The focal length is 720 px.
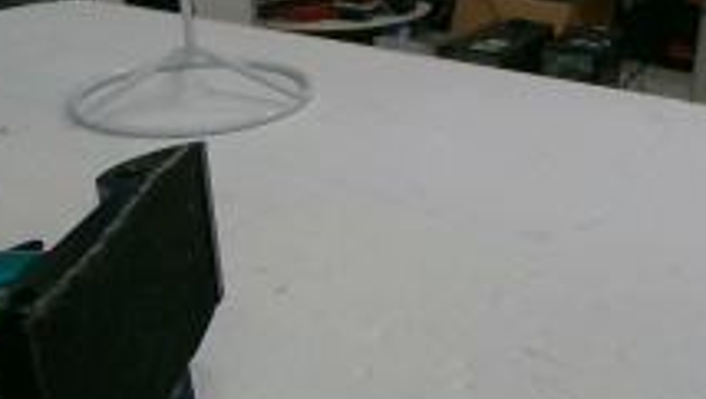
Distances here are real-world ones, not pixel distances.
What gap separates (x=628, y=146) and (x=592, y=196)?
66 millimetres

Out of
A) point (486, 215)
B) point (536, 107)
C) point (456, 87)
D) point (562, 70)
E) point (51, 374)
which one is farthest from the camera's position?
point (562, 70)

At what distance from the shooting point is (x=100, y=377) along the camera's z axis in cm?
7.3

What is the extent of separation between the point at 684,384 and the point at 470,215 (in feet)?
0.372

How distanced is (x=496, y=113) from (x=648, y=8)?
8.818 feet

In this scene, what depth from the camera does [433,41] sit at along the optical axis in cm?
329.7

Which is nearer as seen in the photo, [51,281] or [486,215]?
[51,281]

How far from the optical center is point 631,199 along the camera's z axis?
11.63 inches

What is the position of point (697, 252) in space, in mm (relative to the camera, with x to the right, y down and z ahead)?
(128, 20, 255)

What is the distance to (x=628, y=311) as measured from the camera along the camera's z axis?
22.4 cm

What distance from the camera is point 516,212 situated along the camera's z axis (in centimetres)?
29.0

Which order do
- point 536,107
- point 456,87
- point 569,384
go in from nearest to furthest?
point 569,384 → point 536,107 → point 456,87

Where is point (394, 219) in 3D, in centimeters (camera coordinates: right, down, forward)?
(1.7, 0.8, 28.8)

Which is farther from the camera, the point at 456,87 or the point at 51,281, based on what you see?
the point at 456,87

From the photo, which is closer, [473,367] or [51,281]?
[51,281]

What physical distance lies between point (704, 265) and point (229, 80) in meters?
0.316

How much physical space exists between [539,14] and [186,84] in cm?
239.2

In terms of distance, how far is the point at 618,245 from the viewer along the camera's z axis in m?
0.261

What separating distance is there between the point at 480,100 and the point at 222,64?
164mm

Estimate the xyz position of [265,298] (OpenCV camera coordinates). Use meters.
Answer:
(-0.027, 0.032, 0.241)

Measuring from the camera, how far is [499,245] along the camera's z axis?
0.874 ft

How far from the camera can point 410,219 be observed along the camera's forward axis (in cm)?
28.7

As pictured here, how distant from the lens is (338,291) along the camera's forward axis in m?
0.243
